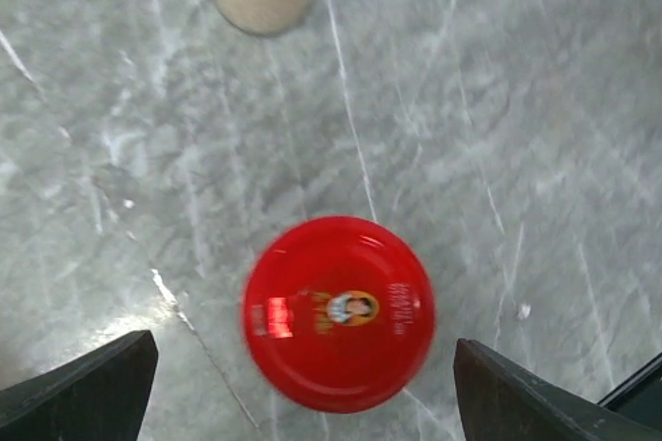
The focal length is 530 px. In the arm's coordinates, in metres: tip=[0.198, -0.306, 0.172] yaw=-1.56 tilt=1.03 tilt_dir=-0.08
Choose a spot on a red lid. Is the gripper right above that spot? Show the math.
Red lid: pixel (337, 300)
Spot straight below the gripper: (297, 349)
Error right in the picture: about 0.013 m
Error up in the picture: about 0.016 m
Picture right, in the arm's axes = (cos(yaw), sin(yaw)) = (cos(-1.56), sin(-1.56)) = (0.011, -1.000)
Picture up, in the arm's axes = (-sin(yaw), cos(yaw)) = (1.000, 0.011)
Move = error right * picture right + error up * picture up = 0.013 * (0.011, -1.000) + 0.016 * (1.000, 0.011) = (0.016, -0.013) m
Target = tip + move = (0.198, -0.306) + (0.016, -0.013) = (0.214, -0.319) m
Distance to move = sqrt(0.016^2 + (-0.013)^2) = 0.021 m
Lined up (within 0.02 m)? 0.021 >= 0.02, so no
